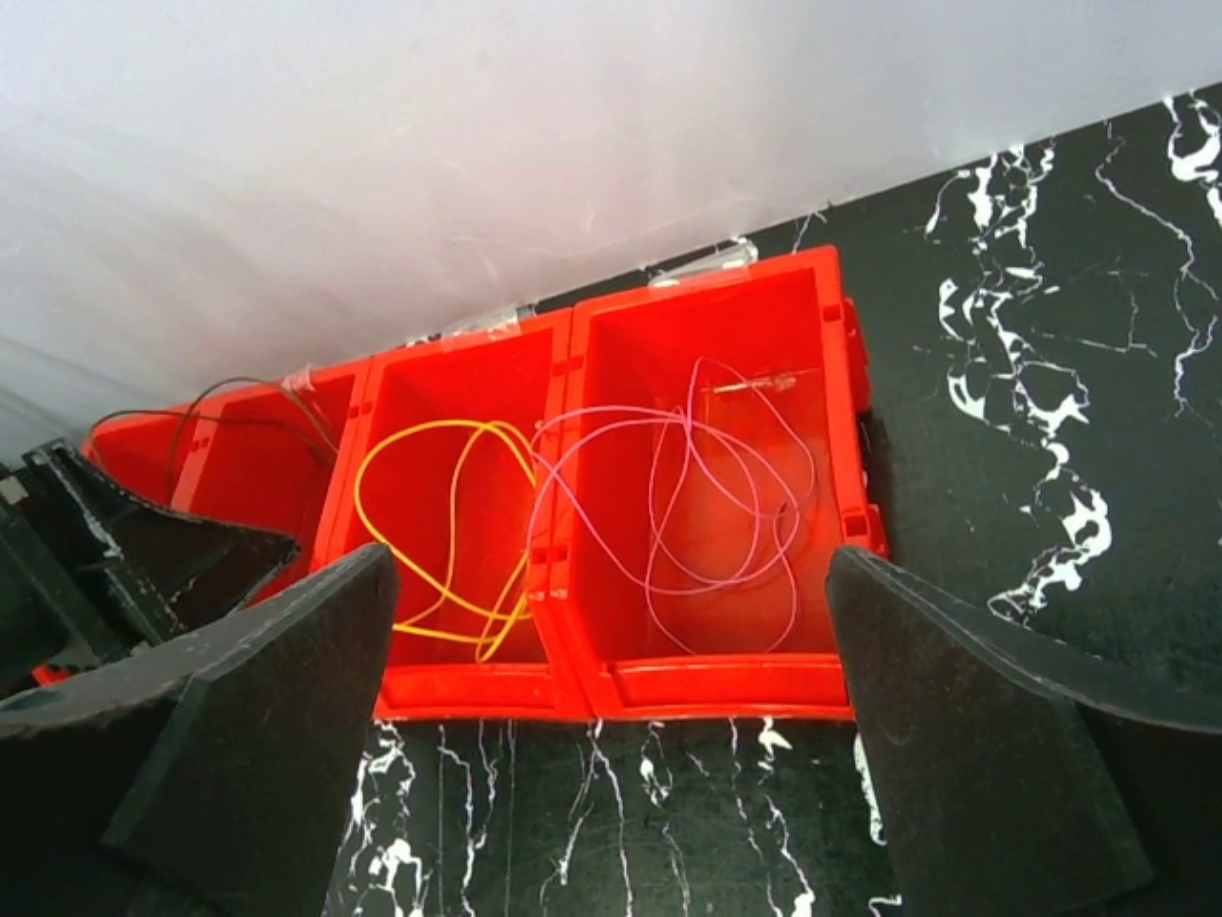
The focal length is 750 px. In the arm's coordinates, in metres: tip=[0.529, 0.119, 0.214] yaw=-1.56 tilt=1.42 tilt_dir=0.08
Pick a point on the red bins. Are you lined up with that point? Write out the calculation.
Red bins: at (707, 673)
Spot straight below the gripper: (801, 723)
Gap right in the image ≈ -0.029 m
Gap up in the image ≈ 0.018 m
Image right, in the arm's axes = (cos(yaw), sin(yaw)) = (cos(-1.56), sin(-1.56)) = (0.011, -1.000)
Image up, in the arm's axes = (-sin(yaw), cos(yaw)) = (1.000, 0.011)
Move = gap right * image right + gap up * image up = -0.029 * (0.011, -1.000) + 0.018 * (1.000, 0.011) = (0.018, 0.029) m
Goal = tip + move = (0.529, 0.119) + (0.018, 0.029) = (0.547, 0.148) m
Length of the move = sqrt(0.018^2 + 0.029^2) = 0.034 m
Lined up (within 0.02 m)? 0.034 >= 0.02, so no
